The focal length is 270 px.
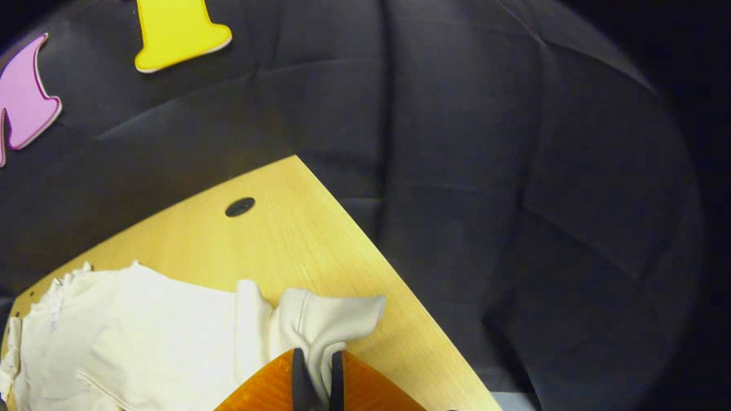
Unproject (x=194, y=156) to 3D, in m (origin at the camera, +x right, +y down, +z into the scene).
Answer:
(-0.318, -0.120, 0.418)

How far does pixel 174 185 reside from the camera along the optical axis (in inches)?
16.54

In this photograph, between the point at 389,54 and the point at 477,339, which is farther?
the point at 477,339

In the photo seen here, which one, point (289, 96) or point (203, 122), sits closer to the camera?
point (203, 122)

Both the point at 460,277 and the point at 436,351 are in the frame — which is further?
the point at 460,277

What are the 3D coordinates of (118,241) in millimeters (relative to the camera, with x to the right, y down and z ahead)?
(-495, 63, 350)

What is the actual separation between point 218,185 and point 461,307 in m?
0.669

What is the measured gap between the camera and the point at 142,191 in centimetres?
38.0

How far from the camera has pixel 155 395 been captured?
0.360ft

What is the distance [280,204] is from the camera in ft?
1.200

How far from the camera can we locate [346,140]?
0.532 metres

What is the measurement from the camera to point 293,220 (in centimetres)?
32.5

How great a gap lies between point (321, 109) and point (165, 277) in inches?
17.02

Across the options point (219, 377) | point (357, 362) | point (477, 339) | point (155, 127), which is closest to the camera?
point (357, 362)

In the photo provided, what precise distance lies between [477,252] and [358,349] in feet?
1.455

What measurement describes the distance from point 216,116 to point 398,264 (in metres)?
0.580

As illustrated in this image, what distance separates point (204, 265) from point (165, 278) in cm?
5.4

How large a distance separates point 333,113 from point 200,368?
1.678 feet

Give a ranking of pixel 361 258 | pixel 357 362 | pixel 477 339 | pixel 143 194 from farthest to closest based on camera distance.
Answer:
pixel 477 339 > pixel 143 194 > pixel 361 258 > pixel 357 362

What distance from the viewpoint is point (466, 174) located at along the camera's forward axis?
0.471m

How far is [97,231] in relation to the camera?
1.123ft

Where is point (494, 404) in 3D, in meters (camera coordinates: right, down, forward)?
(0.103, 0.144, 0.113)

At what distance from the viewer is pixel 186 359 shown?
151mm
